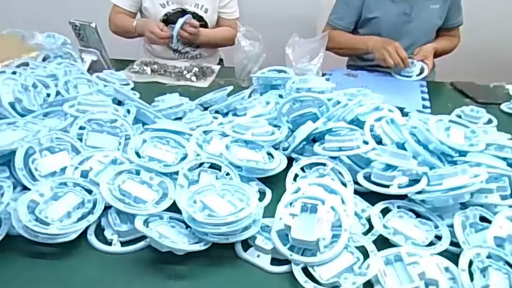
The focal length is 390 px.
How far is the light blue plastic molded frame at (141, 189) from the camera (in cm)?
58.6
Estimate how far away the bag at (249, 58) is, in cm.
110.2
